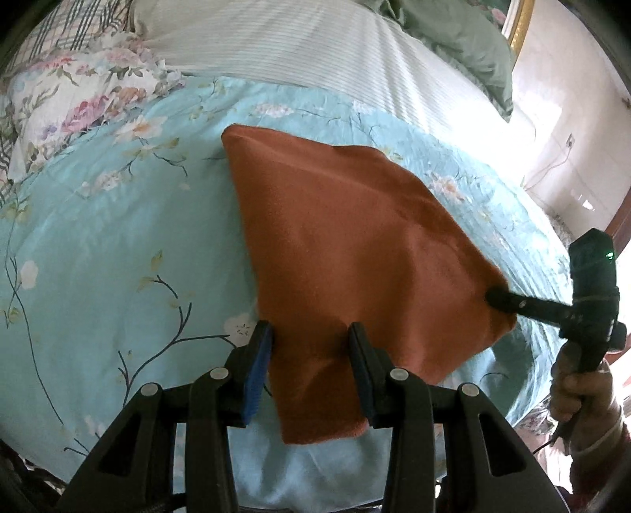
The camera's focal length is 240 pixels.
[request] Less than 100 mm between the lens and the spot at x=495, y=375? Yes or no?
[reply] No.
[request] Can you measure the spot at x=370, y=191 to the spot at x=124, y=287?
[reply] roughly 231 mm
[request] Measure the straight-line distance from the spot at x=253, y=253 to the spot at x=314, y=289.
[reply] It's about 46 mm.
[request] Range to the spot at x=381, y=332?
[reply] Around 139 mm.
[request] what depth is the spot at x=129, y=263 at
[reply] About 146 mm from the camera.
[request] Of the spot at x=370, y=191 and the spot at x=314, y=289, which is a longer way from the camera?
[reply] My answer is the spot at x=370, y=191.
